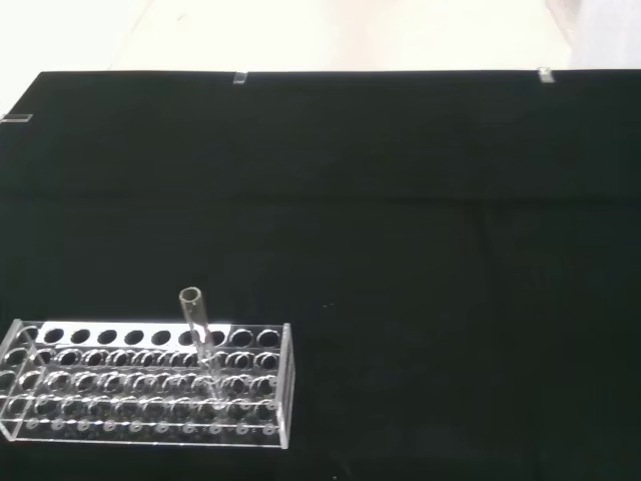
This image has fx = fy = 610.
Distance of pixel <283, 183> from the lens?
812 millimeters
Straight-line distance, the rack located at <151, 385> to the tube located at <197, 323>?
102 millimeters
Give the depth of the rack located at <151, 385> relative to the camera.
540 millimeters
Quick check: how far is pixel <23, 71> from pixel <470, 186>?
850 millimeters
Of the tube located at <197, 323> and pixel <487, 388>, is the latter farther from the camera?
yes
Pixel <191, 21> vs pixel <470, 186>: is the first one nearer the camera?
no
